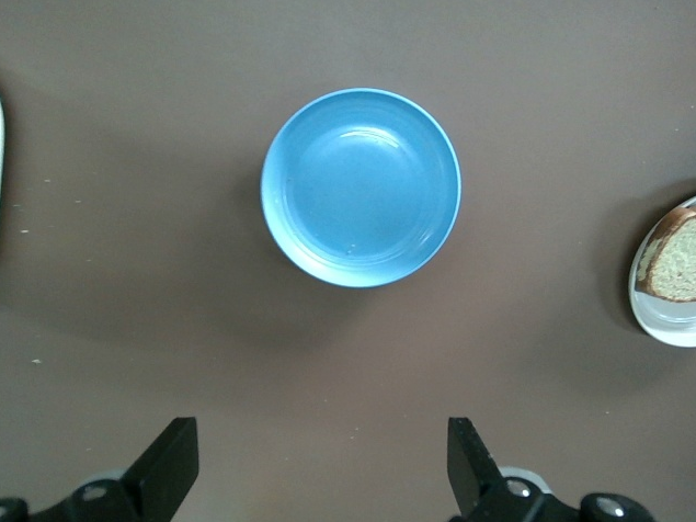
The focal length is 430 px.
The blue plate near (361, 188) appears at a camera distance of 44.1 cm.
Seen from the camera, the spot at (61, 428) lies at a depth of 52.7 cm.
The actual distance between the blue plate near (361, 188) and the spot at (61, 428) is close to 47.6 cm.
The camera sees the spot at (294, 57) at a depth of 40.1 cm.
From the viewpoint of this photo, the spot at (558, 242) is 48.1 cm away.
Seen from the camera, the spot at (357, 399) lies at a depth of 53.9 cm.
